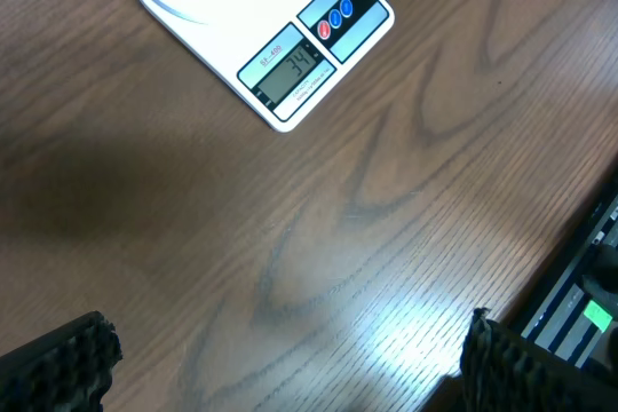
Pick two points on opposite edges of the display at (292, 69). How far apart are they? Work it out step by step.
Actual size ≈ 5.0 cm
Edge pixels: (267, 95), (308, 53)
Apparent size = √((308 - 267)² + (95 - 53)²) = 59 px
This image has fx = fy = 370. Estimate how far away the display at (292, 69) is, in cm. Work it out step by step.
Distance = focal length × actual size / apparent size = 370 × 5.0 / 59 = 31.4 cm
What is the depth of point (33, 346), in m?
0.072
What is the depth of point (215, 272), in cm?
29.8
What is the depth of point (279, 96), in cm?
30.4
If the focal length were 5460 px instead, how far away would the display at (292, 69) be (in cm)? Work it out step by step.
Distance = focal length × actual size / apparent size = 5460 × 5.0 / 59 = 462.7 cm
